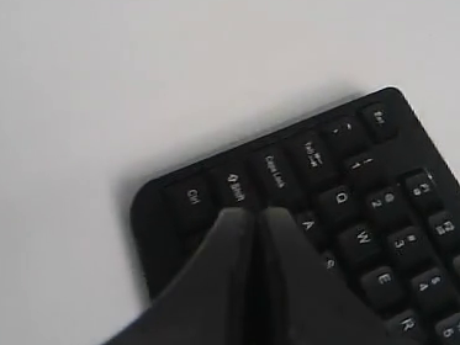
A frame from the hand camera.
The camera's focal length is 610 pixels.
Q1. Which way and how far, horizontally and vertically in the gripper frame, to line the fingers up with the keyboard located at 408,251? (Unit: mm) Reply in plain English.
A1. It's 68 mm right and 69 mm down.

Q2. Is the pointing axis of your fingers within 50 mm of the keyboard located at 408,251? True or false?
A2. false

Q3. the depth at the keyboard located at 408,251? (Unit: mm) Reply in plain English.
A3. Looks like 256 mm.

